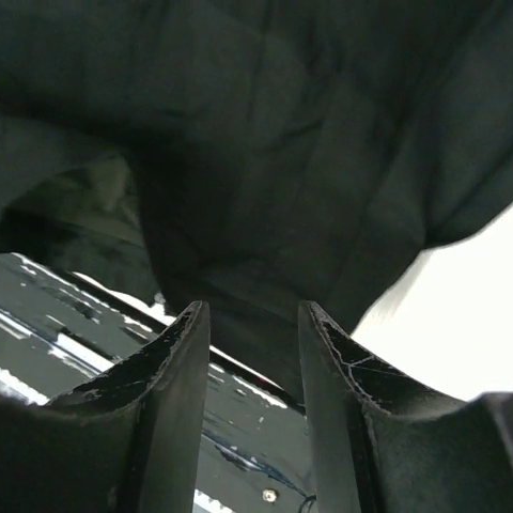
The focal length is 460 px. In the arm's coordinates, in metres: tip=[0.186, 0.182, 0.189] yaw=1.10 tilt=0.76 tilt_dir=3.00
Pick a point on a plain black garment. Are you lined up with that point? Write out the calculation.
Plain black garment: at (333, 128)
Where the gripper would land if it went straight down: (325, 244)
Error right in the image ≈ 0.004 m
Error up in the image ≈ 0.069 m
Image right, in the arm's axes = (cos(yaw), sin(yaw)) = (cos(1.10), sin(1.10)) = (0.454, 0.891)
Image up, in the arm's axes = (-sin(yaw), cos(yaw)) = (-0.891, 0.454)
Move = error right × image right + error up × image up = 0.004 × (0.454, 0.891) + 0.069 × (-0.891, 0.454) = (-0.060, 0.035) m
Goal = tip + move = (0.186, 0.182) + (-0.060, 0.035) = (0.126, 0.217) m
Distance to move = √((-0.060)² + 0.035²) = 0.069 m
Lined up (within 0.02 m)? 0.069 ≥ 0.02, so no
